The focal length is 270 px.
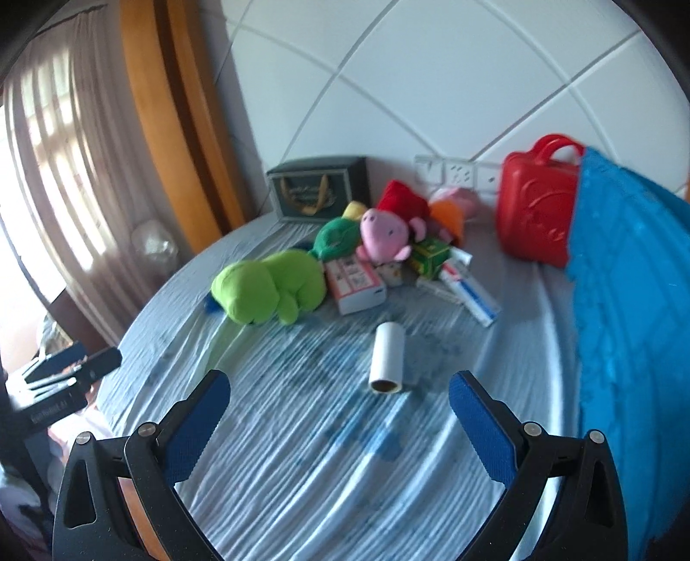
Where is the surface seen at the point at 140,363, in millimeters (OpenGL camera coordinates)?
(-454, -158, -463)

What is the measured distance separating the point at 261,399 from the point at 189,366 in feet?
0.600

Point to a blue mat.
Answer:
[630,345]

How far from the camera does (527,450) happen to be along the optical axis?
0.054m

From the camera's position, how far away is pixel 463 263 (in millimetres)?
431

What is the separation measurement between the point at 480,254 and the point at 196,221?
1.025 meters

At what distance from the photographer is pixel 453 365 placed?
360 mm

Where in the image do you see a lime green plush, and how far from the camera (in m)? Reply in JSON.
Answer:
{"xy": [270, 289], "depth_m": 0.427}

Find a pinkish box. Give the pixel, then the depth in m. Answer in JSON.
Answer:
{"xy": [356, 285], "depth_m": 0.455}

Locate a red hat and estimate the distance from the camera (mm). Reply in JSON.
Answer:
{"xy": [403, 200], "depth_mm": 487}

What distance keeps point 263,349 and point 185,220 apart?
867 mm

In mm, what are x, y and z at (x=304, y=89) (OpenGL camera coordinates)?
(-101, 576, -582)

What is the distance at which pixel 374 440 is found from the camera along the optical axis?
0.302 m

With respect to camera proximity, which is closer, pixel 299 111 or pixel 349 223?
pixel 349 223

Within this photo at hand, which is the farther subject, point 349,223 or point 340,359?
point 349,223

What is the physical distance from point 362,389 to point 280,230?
22.56 inches

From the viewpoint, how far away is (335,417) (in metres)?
0.336

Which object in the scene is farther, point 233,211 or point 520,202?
point 233,211

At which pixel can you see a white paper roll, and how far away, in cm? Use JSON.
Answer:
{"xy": [388, 358], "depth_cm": 34.9}

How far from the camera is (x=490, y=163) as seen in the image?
52.3 centimetres

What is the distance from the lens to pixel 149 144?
29.77 inches

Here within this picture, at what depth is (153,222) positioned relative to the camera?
1192 mm

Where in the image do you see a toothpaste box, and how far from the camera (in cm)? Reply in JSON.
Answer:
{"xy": [472, 296], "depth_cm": 40.2}
